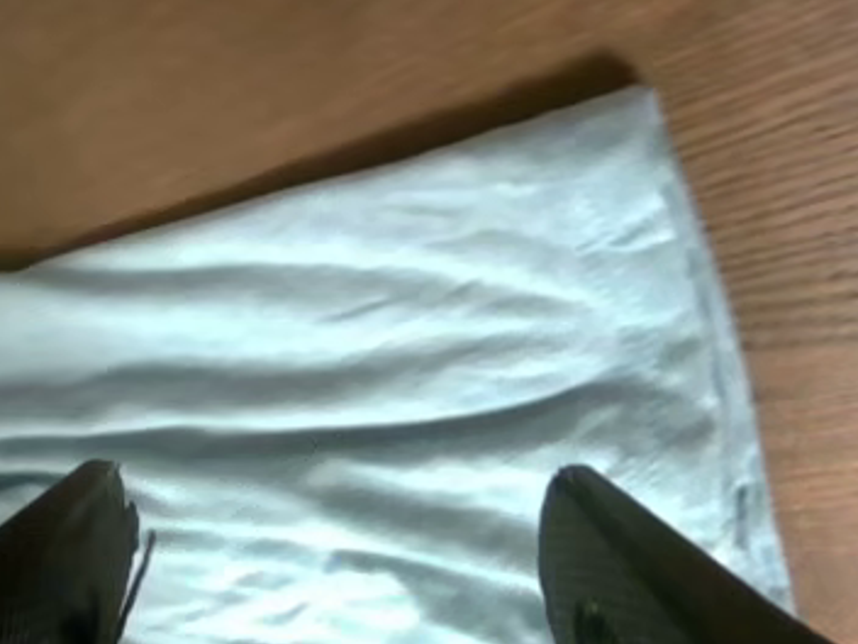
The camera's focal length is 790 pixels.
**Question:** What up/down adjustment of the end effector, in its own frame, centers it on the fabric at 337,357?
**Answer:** down 6.3 centimeters

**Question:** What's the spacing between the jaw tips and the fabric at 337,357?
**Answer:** approximately 13.5 centimeters

